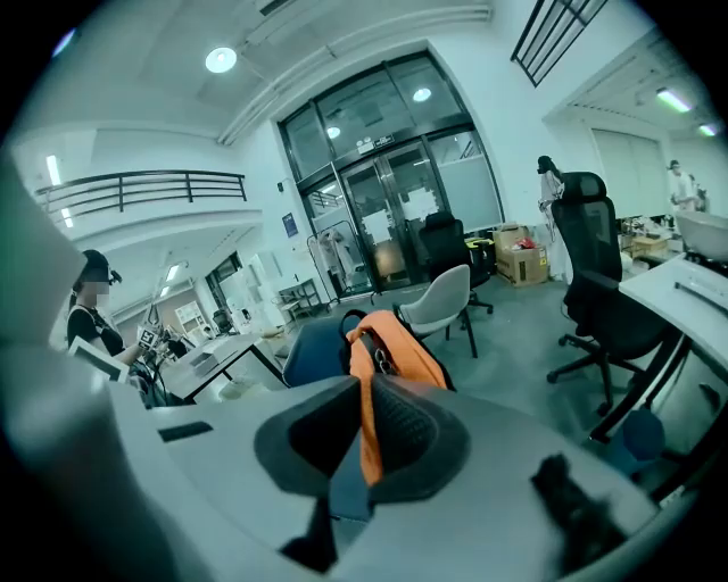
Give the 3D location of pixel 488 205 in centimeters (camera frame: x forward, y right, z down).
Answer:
(240.8, 203.2, -147.2)

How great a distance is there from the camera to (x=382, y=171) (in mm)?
2700

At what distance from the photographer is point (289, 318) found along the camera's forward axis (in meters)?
3.574

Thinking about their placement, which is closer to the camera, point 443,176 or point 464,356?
point 464,356

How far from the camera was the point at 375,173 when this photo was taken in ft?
9.003

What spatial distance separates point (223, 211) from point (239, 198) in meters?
0.827

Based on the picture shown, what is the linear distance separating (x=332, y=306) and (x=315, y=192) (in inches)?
96.84

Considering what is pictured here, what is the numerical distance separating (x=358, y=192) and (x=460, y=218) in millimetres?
1889

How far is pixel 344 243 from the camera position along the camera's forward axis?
10.170 ft

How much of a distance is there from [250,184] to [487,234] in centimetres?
508.2

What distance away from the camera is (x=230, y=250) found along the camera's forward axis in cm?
395.2

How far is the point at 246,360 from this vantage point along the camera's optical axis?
7.732ft

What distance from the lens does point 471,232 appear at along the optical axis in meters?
2.649

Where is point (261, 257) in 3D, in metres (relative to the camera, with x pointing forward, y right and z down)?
(3.346, -2.347, -0.739)

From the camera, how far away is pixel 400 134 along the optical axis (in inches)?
91.22

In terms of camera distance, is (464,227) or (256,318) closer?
(464,227)

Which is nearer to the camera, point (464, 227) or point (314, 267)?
point (464, 227)
